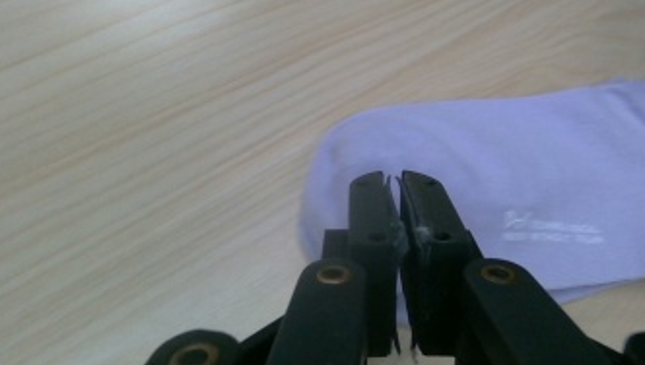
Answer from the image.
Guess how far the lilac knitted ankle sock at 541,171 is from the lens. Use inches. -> About 6.1 inches from the camera.
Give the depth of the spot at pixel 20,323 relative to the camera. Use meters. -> 0.121 meters.
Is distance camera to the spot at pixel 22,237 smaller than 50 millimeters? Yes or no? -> no
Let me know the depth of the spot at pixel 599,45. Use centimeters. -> Approximately 20.6 centimeters.
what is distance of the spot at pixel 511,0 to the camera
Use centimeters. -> 21.1 centimeters.
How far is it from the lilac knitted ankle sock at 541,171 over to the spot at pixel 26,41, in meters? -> Looks like 0.197 meters.
